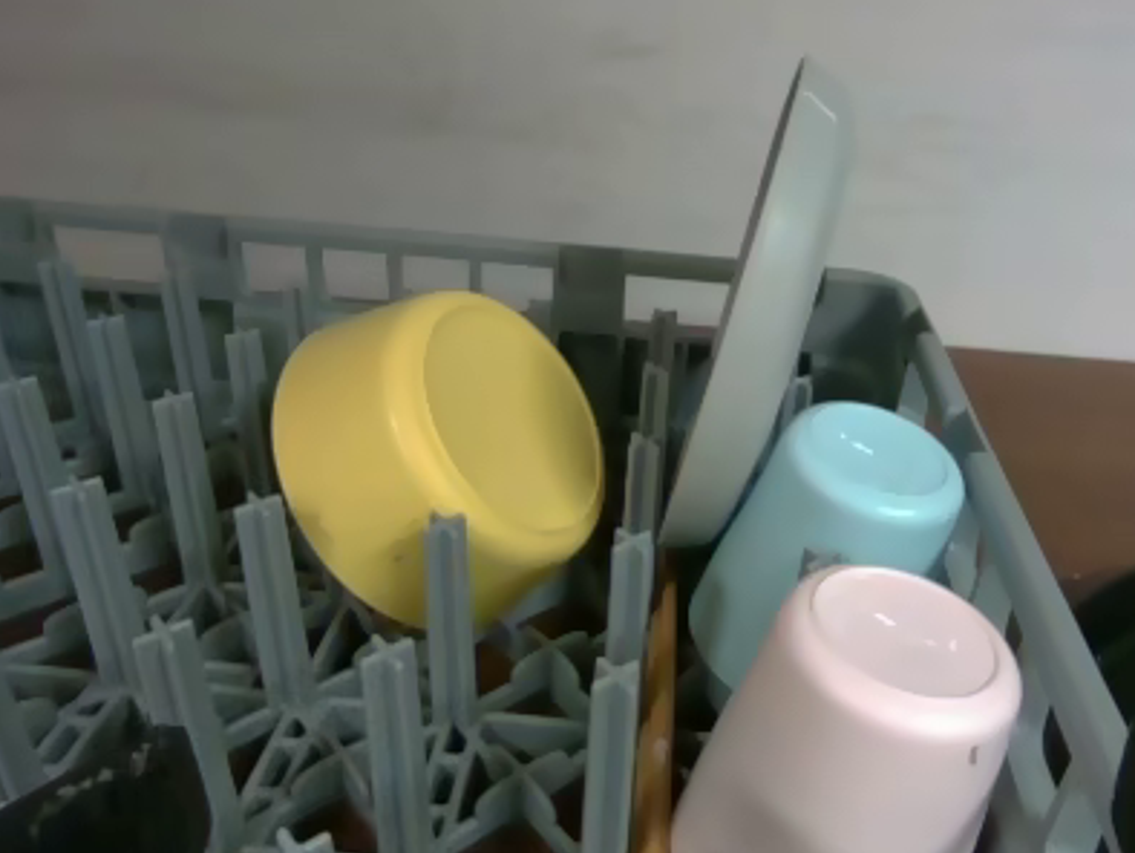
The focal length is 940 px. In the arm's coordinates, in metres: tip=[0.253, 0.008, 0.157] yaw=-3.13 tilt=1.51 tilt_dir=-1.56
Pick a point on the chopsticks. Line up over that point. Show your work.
Chopsticks: pixel (643, 814)
Spot straight below the gripper: below the picture
Gap right in the picture ≈ 0.005 m
Gap up in the picture ≈ 0.107 m
Picture right, in the arm's axes = (cos(yaw), sin(yaw)) = (cos(-3.13), sin(-3.13)) = (-1.000, -0.012)
Picture up, in the arm's axes = (-sin(yaw), cos(yaw)) = (0.012, -1.000)
Move = gap right * picture right + gap up * picture up = 0.005 * (-1.000, -0.012) + 0.107 * (0.012, -1.000) = (-0.004, -0.107) m
New position = tip + move = (0.253, 0.008) + (-0.004, -0.107) = (0.249, -0.099) m
Distance to move = sqrt((-0.004)^2 + (-0.107)^2) = 0.107 m
Lined up already (within 0.02 m)? 0.107 >= 0.02, so no
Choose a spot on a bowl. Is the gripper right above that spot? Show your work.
Bowl: pixel (439, 468)
Spot straight below the gripper: below the picture
Gap right in the picture ≈ -0.061 m
Gap up in the picture ≈ 0.168 m
Picture right, in the arm's axes = (cos(yaw), sin(yaw)) = (cos(-3.13), sin(-3.13)) = (-1.000, -0.012)
Picture up, in the arm's axes = (-sin(yaw), cos(yaw)) = (0.012, -1.000)
Move = gap right * picture right + gap up * picture up = -0.061 * (-1.000, -0.012) + 0.168 * (0.012, -1.000) = (0.063, -0.167) m
New position = tip + move = (0.253, 0.008) + (0.063, -0.167) = (0.316, -0.159) m
Distance to move = sqrt(0.063^2 + (-0.167)^2) = 0.178 m
Lined up (within 0.02 m)? 0.178 >= 0.02, so no
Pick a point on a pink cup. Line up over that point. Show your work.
Pink cup: pixel (854, 742)
Spot straight below the gripper: below the picture
Gap right in the picture ≈ 0.046 m
Gap up in the picture ≈ 0.073 m
Picture right, in the arm's axes = (cos(yaw), sin(yaw)) = (cos(-3.13), sin(-3.13)) = (-1.000, -0.012)
Picture up, in the arm's axes = (-sin(yaw), cos(yaw)) = (0.012, -1.000)
Move = gap right * picture right + gap up * picture up = 0.046 * (-1.000, -0.012) + 0.073 * (0.012, -1.000) = (-0.045, -0.074) m
New position = tip + move = (0.253, 0.008) + (-0.045, -0.074) = (0.208, -0.066) m
Distance to move = sqrt((-0.045)^2 + (-0.074)^2) = 0.087 m
Lined up already (within 0.02 m)? 0.087 >= 0.02, so no
